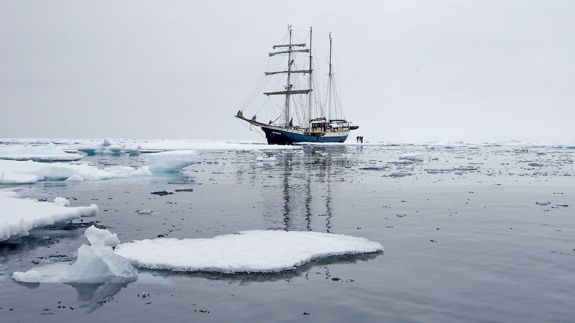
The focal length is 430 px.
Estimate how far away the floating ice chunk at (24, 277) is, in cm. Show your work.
Edges: (11, 276), (41, 276)
Actual size ~ 38.9 cm
Apparent size = 41 - 11 = 30 px
Depth = focal length * actual size / apparent size = 430 * 38.9 / 30 = 557.6 cm
